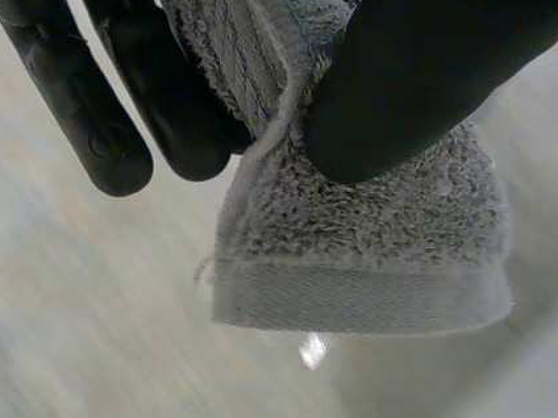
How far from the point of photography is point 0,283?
53.0 centimetres

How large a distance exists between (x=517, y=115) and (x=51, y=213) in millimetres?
547

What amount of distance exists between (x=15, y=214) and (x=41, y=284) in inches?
3.12

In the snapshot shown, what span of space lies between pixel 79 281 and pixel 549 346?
505 mm

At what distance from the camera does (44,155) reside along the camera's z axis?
543 millimetres

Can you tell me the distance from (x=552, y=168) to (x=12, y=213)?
2.022ft

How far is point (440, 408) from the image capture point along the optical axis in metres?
0.581

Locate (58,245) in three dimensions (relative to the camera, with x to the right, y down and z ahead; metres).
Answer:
(-0.234, 0.038, 0.540)

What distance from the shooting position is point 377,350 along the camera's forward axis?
22.72 inches

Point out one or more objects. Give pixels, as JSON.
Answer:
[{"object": "towel", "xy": [361, 234]}]

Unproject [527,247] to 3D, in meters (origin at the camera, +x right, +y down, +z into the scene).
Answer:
(0.287, 0.045, 0.612)

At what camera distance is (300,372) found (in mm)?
566

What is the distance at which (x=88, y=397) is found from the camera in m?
0.536

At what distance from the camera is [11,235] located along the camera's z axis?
534mm

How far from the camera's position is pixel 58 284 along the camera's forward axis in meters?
0.538
